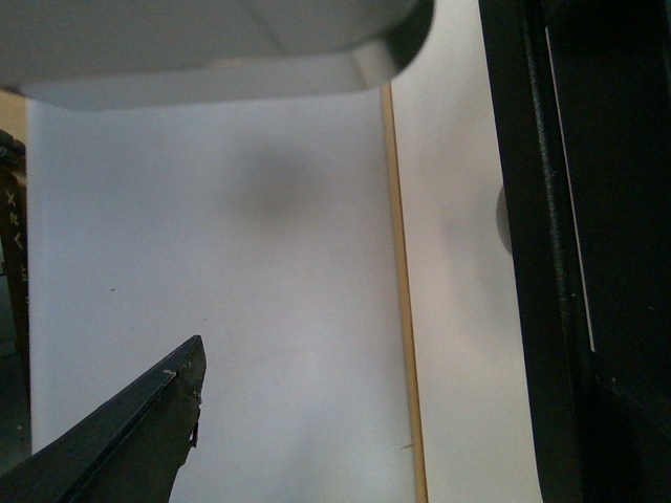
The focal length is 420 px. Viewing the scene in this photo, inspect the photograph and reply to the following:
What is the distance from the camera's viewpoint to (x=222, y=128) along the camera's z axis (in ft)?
0.758

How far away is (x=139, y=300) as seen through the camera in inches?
8.22

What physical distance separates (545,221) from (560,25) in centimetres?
4.3

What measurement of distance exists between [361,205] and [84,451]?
0.202 meters

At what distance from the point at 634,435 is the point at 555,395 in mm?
14

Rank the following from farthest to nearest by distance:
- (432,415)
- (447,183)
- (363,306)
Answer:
(363,306) → (432,415) → (447,183)

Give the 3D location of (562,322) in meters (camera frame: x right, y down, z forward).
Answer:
(0.046, 0.013, 0.084)

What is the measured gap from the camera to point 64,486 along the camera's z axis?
60 mm

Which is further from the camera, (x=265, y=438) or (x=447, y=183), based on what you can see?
(x=265, y=438)

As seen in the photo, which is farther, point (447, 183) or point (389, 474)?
point (389, 474)

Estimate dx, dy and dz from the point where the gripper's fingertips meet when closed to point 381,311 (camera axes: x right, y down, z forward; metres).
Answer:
(0.019, 0.010, 0.146)

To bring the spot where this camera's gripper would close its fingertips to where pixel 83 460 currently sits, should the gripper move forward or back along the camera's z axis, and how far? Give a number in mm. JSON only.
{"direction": "back", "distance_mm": 36}

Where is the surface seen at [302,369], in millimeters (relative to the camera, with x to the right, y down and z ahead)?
(-18, 62, 229)

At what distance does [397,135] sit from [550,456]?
194 millimetres

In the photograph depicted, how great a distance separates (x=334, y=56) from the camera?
85mm

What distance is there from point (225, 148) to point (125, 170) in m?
0.053

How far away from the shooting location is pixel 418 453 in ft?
0.775

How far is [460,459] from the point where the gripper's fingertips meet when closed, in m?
0.130

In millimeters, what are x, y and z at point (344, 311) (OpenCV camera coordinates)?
(5, 32, 240)

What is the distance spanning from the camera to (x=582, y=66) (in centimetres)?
8.7

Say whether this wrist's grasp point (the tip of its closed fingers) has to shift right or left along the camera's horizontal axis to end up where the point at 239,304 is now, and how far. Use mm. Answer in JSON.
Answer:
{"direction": "left", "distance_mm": 59}

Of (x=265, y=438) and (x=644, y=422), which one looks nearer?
(x=644, y=422)

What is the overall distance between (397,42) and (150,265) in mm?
174

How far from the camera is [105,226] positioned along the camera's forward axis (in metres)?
0.208

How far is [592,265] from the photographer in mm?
87

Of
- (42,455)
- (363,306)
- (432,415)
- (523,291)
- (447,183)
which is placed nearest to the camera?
(42,455)

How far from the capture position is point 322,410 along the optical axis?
22.9 centimetres
